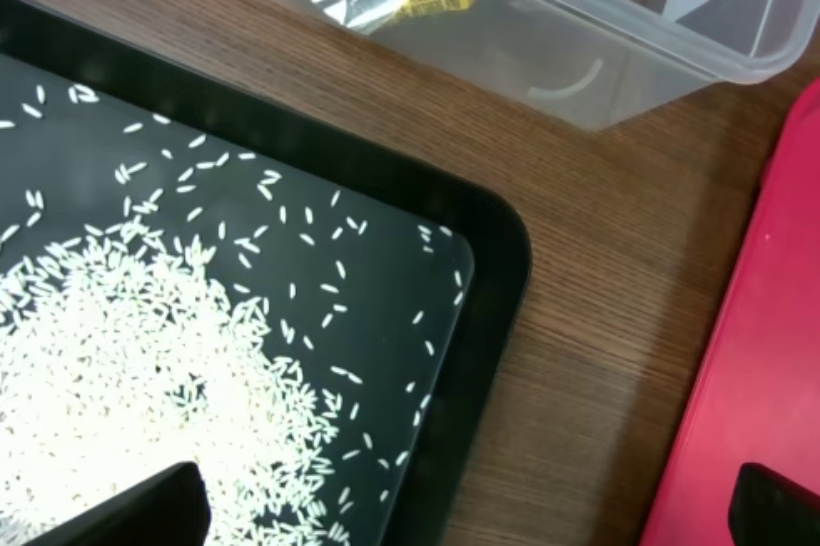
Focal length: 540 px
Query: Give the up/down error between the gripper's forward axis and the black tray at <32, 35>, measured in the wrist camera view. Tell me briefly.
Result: Target offset 72 mm up.
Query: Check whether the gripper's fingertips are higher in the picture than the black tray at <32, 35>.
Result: No.
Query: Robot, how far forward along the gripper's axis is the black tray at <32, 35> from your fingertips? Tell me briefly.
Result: About 119 mm, forward only.
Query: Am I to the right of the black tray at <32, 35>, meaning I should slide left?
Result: Yes.
